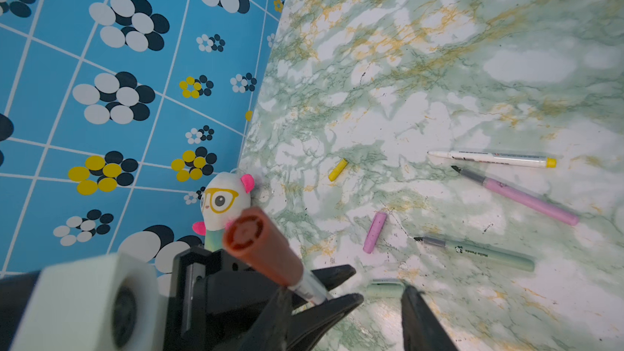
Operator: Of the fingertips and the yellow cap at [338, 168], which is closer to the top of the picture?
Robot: The yellow cap at [338, 168] is nearer the top of the picture than the fingertips.
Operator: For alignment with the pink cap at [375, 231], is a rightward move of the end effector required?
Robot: Yes
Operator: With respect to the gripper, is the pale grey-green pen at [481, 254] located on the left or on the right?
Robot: Relative to the gripper, the pale grey-green pen at [481, 254] is on the right.
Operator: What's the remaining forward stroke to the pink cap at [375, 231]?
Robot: Along the gripper's pointing direction, the pink cap at [375, 231] lies ahead of the fingertips by 8.1 in.
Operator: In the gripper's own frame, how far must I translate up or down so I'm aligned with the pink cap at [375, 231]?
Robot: For the arm to point straight at the pink cap at [375, 231], its up/down shift in the gripper's own frame is 5.9 in down.
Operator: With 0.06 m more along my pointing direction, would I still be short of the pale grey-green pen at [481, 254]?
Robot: Yes
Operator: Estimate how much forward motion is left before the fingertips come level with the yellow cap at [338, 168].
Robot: The yellow cap at [338, 168] lies ahead of the gripper tips, along the gripper axis, by 11.7 in.
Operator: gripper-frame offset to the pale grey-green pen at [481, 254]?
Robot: The TCP reaches the pale grey-green pen at [481, 254] after a tool-frame translation of 6.0 in to the right, 4.7 in down and 5.4 in forward.
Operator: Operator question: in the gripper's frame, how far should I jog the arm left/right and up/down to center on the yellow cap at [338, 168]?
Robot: Aligning the claw with the yellow cap at [338, 168] in the end effector's frame takes 0.1 in to the left and 4.2 in down.
